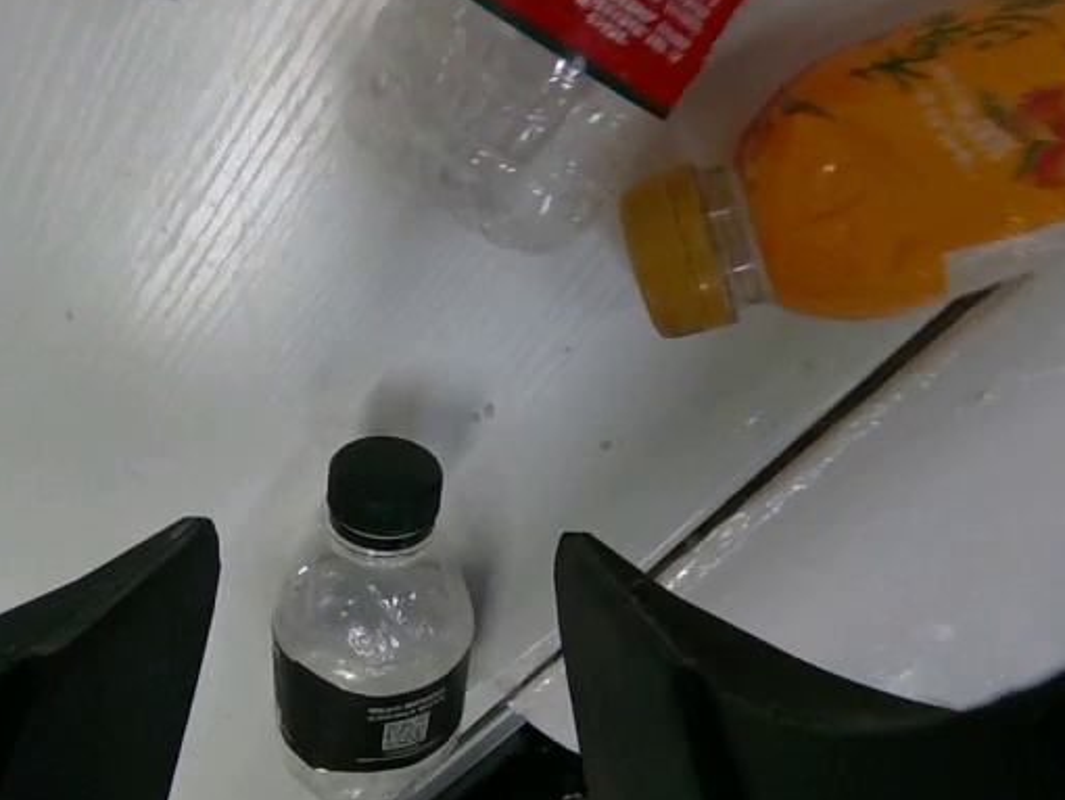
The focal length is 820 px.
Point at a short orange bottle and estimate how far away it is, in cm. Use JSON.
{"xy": [909, 178], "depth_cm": 16.0}
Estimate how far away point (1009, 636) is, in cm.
28.5
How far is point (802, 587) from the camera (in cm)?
27.6
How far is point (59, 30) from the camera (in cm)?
20.1
